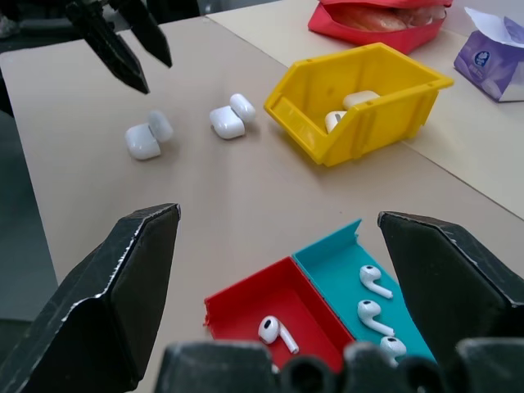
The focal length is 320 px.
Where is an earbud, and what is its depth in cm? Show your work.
Position in the image: (370, 273)
Endpoints: (364, 265), (380, 294)
Apparent size = sqrt((380 - 364)^2 + (294 - 265)^2) = 33 px
Physical size: about 2.5 cm
Depth = focal length * physical size / apparent size = 320 * 2.5 / 33 = 24.2 cm
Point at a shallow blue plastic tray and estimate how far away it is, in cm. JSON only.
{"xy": [332, 262], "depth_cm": 26.8}
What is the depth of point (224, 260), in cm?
27.0
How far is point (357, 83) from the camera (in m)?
0.432
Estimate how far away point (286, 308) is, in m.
0.240
